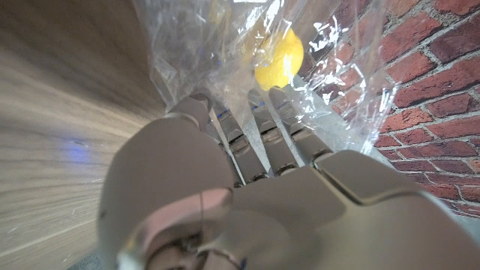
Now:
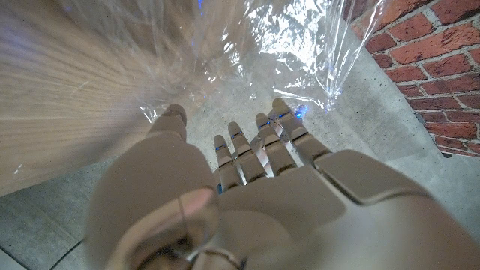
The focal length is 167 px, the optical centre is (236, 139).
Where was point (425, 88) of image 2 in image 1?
[402, 152]
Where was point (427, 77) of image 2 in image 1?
[401, 144]
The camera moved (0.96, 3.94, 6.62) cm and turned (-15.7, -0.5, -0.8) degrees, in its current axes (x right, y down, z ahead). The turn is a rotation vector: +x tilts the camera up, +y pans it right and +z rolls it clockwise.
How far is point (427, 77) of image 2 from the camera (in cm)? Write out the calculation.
In image 1: (401, 144)
Lens distortion: small, but non-square pixels can throw off triangulation
Depth ≈ 51.8 cm
